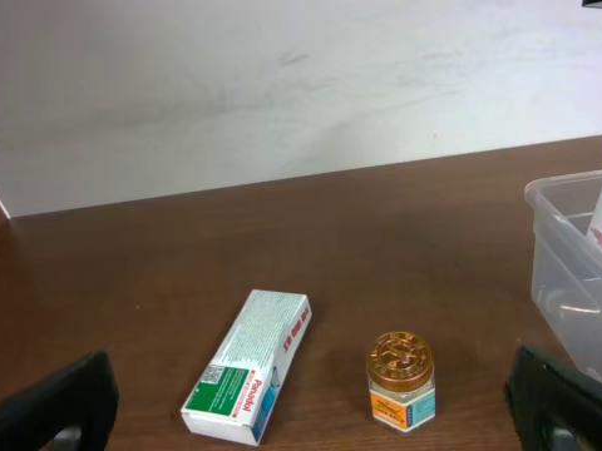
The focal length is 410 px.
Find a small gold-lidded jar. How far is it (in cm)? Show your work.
Pixel: (399, 356)
Edge pixels: (368, 383), (432, 380)
Size in the image = √((432 − 368)² + (383 − 380)²) = 64 px
Actual size ≈ 3.7 cm
Distance = focal length × actual size ÷ size in the image = 410 × 3.7 ÷ 64 = 23.7 cm
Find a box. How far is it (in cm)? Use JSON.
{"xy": [227, 409], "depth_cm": 25.1}
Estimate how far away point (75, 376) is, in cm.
8.1
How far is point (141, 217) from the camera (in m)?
0.594
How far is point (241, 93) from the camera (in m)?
0.572
